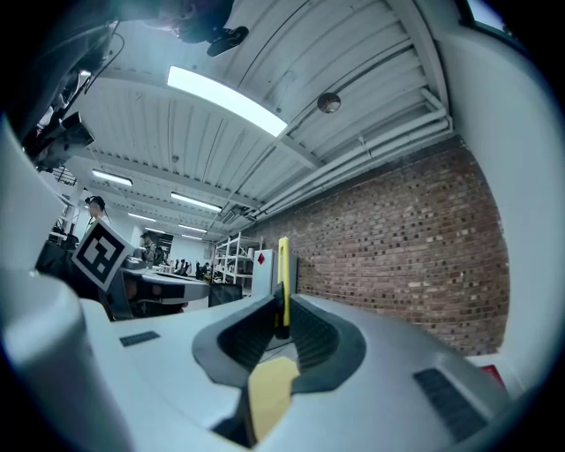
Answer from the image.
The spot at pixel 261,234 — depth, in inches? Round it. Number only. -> 130
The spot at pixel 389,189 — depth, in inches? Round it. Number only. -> 50
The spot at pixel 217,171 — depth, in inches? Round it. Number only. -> 84
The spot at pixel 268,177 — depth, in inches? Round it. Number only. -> 93
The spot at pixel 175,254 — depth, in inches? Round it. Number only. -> 167
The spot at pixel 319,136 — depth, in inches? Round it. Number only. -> 58
